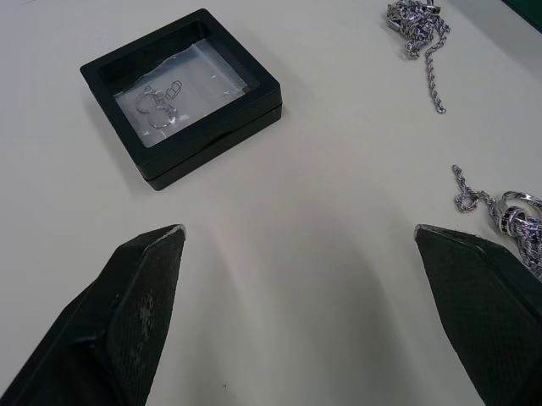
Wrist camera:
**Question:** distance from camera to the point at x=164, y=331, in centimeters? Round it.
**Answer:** 8 centimeters, roughly.

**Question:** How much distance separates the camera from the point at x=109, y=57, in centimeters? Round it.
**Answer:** 16 centimeters or so.

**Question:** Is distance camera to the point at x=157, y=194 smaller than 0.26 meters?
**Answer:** yes

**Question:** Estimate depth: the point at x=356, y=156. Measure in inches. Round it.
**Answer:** I'd estimate 6 inches.

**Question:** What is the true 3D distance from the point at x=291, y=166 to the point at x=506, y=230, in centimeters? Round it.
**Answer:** Estimated: 9 centimeters.

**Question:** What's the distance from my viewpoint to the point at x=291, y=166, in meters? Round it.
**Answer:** 0.15 meters.

